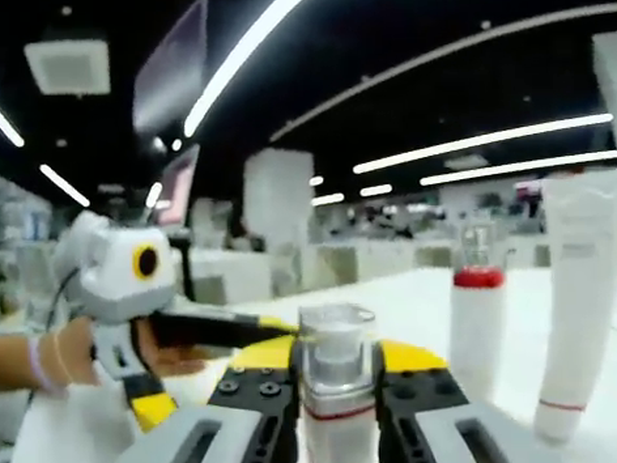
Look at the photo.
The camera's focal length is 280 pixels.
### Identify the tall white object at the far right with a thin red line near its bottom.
It is a white squeeze tube standing on its end.

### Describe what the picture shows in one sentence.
A black and yellow gripper holds a clear-topped bottle over a white table in a large room with a dark ceiling and strip lights, while a hand holds another device at the left.

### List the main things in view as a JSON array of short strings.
["gripper jaws", "bottle with a clear cap", "bottle with a red band", "white tube", "white table", "hand holding a white and black device", "ceiling lights", "hanging screens"]

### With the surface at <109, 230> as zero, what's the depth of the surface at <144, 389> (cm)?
-5.3cm.

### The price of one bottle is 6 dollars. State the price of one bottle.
6 dollars

